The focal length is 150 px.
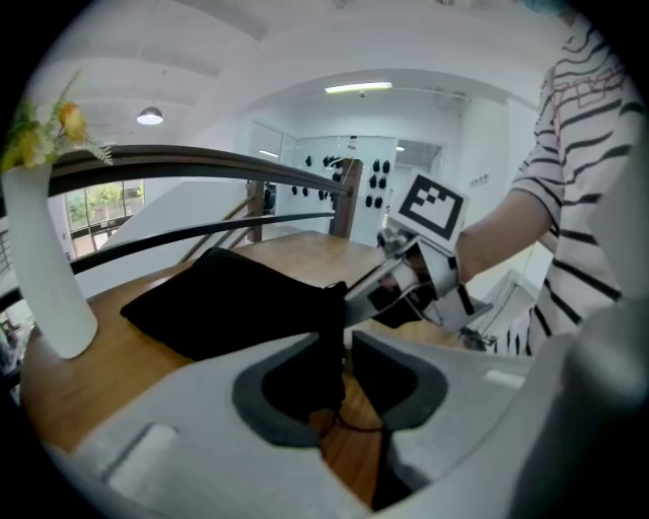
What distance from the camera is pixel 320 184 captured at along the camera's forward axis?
0.899m

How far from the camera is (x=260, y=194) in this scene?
197.2cm

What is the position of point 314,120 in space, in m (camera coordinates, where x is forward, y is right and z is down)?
(3.120, -0.453, -3.519)

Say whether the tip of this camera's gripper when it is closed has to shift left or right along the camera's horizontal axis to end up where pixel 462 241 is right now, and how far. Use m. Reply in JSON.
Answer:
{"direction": "right", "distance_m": 0.130}

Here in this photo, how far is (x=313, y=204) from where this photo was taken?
12.016 ft

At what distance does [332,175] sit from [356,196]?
2484 mm

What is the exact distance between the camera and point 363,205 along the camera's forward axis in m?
3.378

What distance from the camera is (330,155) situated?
3.366 metres

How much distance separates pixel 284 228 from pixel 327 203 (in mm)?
1314

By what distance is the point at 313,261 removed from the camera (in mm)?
446

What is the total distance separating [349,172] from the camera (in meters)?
1.337

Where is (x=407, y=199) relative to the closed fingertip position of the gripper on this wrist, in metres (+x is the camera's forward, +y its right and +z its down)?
(0.019, 0.061, -0.108)

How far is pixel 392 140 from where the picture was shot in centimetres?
266.8

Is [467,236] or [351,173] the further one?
[351,173]

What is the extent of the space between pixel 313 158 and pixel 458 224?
4334 mm

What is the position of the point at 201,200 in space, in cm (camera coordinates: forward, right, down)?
(142.6, -155.7, -68.1)

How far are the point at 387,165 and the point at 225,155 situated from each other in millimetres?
3393

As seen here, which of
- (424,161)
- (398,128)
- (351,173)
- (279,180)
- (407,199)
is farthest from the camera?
(424,161)

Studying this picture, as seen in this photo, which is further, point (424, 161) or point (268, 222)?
point (424, 161)

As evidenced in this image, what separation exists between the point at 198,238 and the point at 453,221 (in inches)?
84.18

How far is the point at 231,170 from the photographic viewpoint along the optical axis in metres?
0.406

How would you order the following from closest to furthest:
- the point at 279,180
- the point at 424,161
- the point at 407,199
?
the point at 407,199, the point at 279,180, the point at 424,161

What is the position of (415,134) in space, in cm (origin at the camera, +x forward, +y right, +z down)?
(239.1, 168.4, -251.9)

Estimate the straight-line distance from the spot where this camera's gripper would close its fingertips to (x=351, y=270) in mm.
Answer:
327

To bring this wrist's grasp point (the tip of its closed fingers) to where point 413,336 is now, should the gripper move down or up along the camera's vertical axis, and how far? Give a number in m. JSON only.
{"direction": "down", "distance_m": 0.079}

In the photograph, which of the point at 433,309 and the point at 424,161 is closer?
the point at 433,309

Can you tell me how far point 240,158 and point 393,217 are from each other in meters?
0.541
